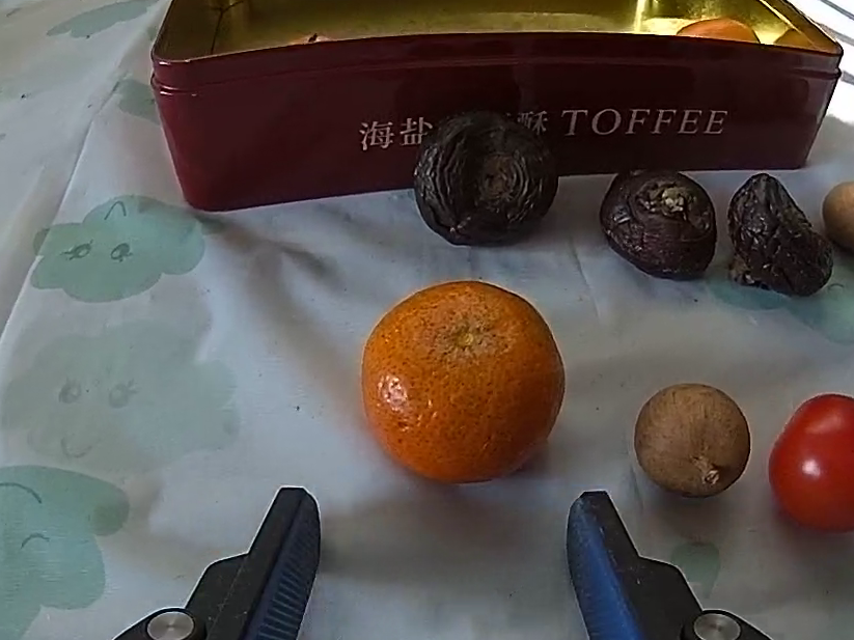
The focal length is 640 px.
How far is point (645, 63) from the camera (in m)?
0.17
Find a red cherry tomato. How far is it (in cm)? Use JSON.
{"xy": [831, 457], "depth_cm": 11.1}
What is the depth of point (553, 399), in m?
0.12
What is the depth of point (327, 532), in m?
0.12
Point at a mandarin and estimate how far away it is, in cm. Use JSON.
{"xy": [463, 368], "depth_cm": 11.6}
